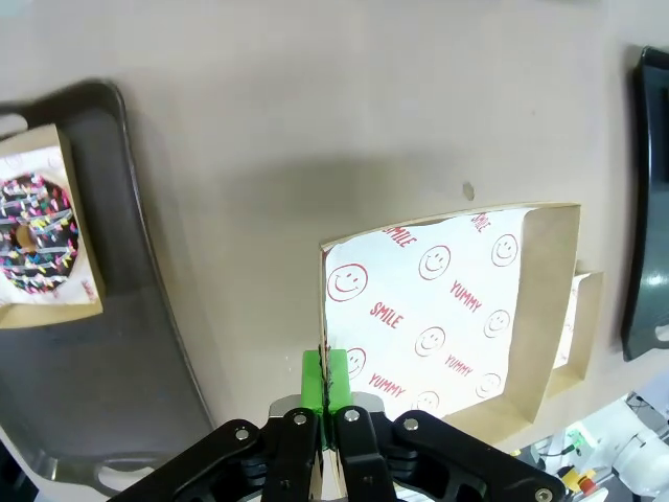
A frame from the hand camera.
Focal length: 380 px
Prompt: How much more depth does point [548, 454] have than point [373, 25]? Measure in metres.
Response: 0.372 m

Prompt: Find the distance between point [230, 452] and point [492, 109]. Measure in metres.
Response: 0.304 m

Prompt: Depth ordering question: point [578, 187] in front of point [628, 349] relative to the camera? (Y/N)
Response: Y

Prompt: From the camera, how far is point [230, 452]? Measure in metres.
Response: 0.086 m

Prompt: In three-dimensional space, how far apart are point [548, 454] and point [578, 187]? Measure in metres.
Response: 0.605 m

